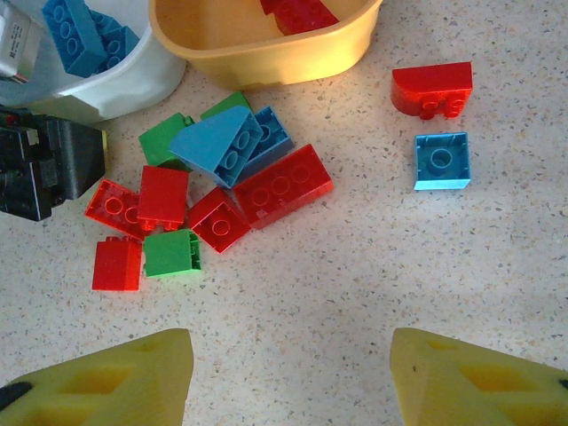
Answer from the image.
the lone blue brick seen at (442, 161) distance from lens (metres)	0.23
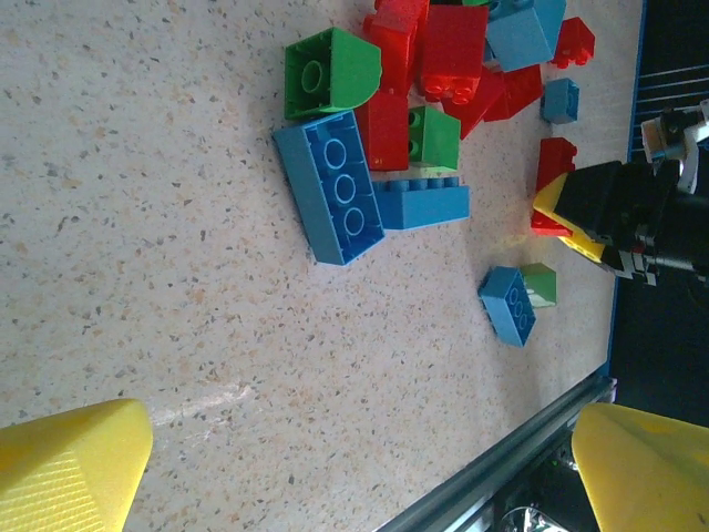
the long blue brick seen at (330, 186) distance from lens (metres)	0.19
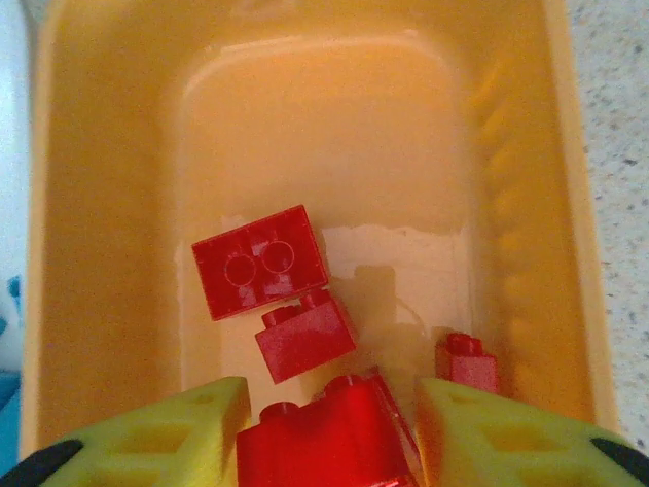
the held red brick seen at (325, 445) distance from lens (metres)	0.09
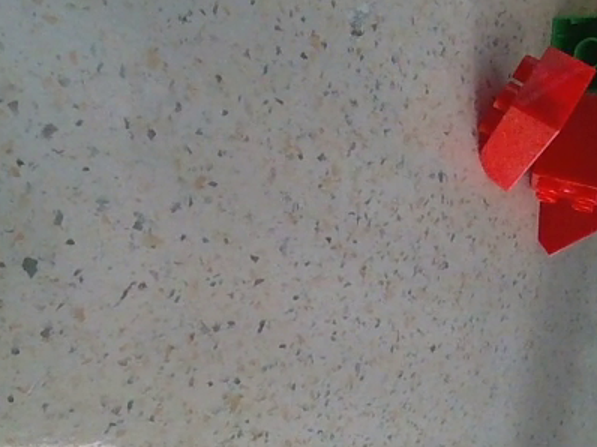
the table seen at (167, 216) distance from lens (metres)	0.14
